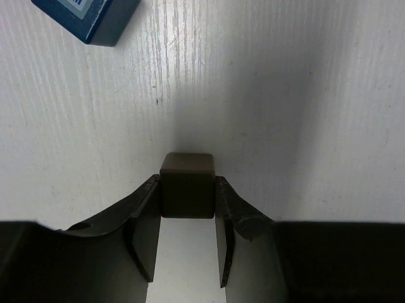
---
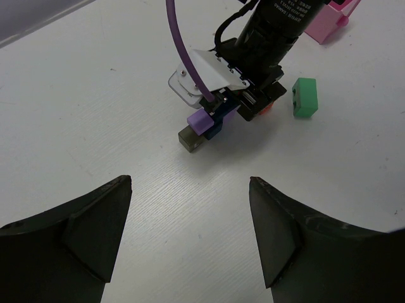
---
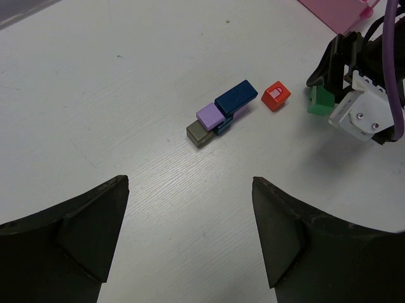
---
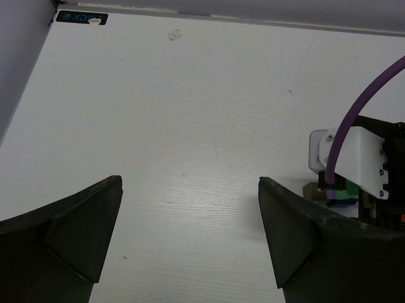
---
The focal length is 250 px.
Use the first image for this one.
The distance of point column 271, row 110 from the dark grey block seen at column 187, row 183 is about 6.4 centimeters.
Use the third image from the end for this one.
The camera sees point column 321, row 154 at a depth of 40.6 centimeters.
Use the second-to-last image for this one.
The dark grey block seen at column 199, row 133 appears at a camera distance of 36.4 centimeters.
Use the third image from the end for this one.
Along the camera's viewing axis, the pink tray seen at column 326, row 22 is 44.3 centimeters out.
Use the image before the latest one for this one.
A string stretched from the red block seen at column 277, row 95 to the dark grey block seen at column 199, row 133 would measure 13.5 centimeters.
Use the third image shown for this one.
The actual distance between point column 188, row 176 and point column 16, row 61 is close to 36.1 centimeters.
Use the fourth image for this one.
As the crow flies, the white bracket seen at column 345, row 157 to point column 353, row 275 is 19.2 centimeters.
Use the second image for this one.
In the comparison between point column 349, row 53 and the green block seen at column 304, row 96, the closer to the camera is the green block seen at column 304, row 96.
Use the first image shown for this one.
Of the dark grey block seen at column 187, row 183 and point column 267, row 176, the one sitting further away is point column 267, row 176.
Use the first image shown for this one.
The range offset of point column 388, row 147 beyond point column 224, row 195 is 3.7 centimeters.
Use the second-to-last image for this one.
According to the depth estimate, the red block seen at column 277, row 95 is 38.3 centimeters from the camera.
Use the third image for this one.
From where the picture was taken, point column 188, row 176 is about 37.6 centimeters away.
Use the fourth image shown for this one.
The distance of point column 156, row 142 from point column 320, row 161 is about 27.7 centimeters.
